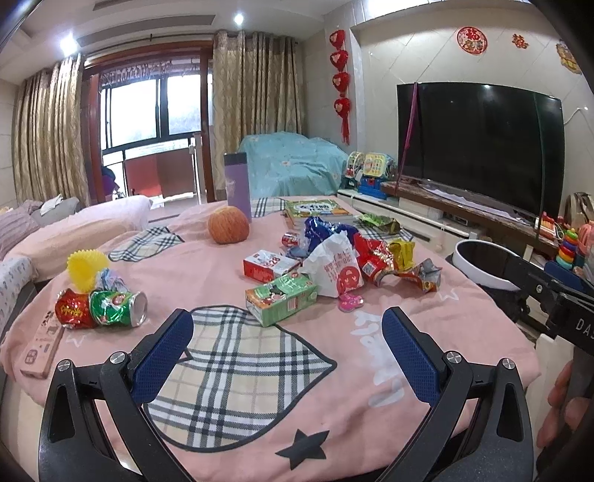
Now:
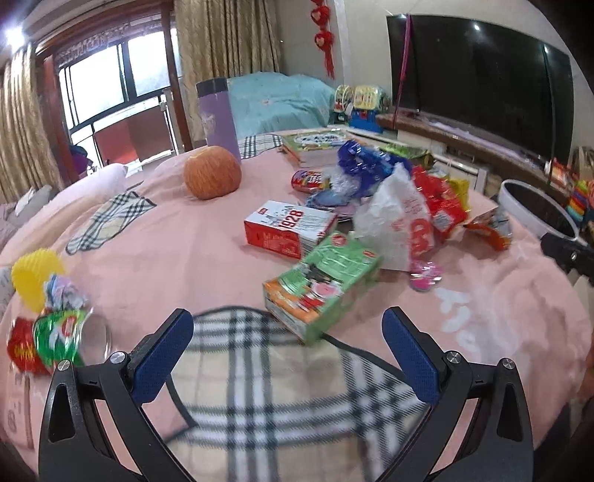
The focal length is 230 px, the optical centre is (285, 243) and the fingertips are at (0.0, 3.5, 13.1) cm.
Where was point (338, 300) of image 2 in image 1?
[283, 303]
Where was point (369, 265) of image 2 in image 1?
[306, 289]
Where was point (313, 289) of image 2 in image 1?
[271, 296]
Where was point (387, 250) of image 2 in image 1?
[321, 283]
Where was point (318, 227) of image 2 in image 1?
[286, 267]
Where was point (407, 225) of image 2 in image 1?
[334, 268]
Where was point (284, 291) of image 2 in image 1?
[256, 295]
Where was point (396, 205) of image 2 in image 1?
[328, 256]
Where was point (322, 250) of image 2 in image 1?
[282, 279]
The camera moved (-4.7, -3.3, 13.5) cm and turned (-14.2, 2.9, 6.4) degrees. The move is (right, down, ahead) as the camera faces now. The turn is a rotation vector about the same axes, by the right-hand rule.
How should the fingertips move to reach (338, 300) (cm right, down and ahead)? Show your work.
Same point in image 1: (283, 303)
Lens distortion: small
With the camera's turn undone = (283, 303) rotated by (14.2, -2.9, -6.4) degrees = (275, 245)
Parallax in x = 275 − 338 = -63 px
Pixels from centre = 275 − 285 = -10 px
Depth = (focal length × move right − pixels from centre × move ahead) / parallax = (230 × (-4.7) − (-10) × 13.5) / (-63) = (-1081 − (-135)) / (-63) = -946 / (-63) = 15.0 cm
Right of the camera ≈ 3.5 cm
Down from the camera ≈ 3.9 cm
From the fingertips = (right, down, depth) − fingertips = (3.5, 3.9, 15.0) − (0.0, 3.5, 13.1) = (3.5, 0.4, 1.9) cm
Is that point where the fingertips would close? no
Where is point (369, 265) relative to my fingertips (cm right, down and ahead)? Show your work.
Same point in image 1: (306, 289)
Lens distortion: small
With the camera's turn undone = (306, 289) rotated by (14.2, -2.9, -6.4) degrees = (296, 230)
Parallax in x = 296 − 369 = -73 px
Pixels from centre = 296 − 285 = 11 px
Depth = (focal length × move right − pixels from centre × move ahead) / parallax = (230 × (-4.7) − 11 × 13.5) / (-73) = (-1081 − 148.5) / (-73) = -1229.5 / (-73) = 16.8 cm
Right of the camera ≈ 6.5 cm
Down from the camera ≈ 1.7 cm
From the fingertips = (right, down, depth) − fingertips = (6.5, 1.7, 16.8) − (0.0, 3.5, 13.1) = (6.5, -1.8, 3.7) cm
Is that point where the fingertips would close? no
